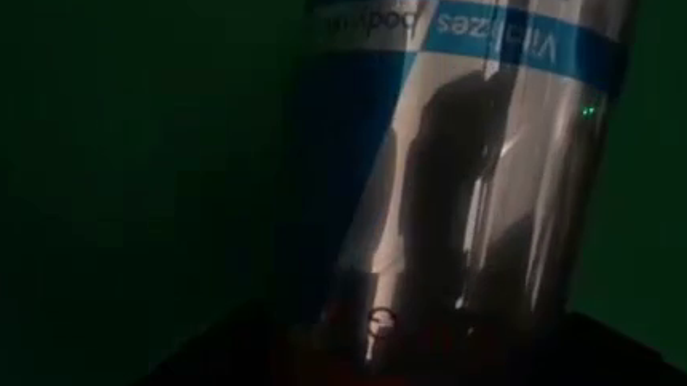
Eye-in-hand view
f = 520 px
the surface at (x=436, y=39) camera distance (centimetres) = 7.0
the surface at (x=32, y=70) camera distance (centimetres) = 10.5
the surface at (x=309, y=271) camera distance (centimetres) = 7.4
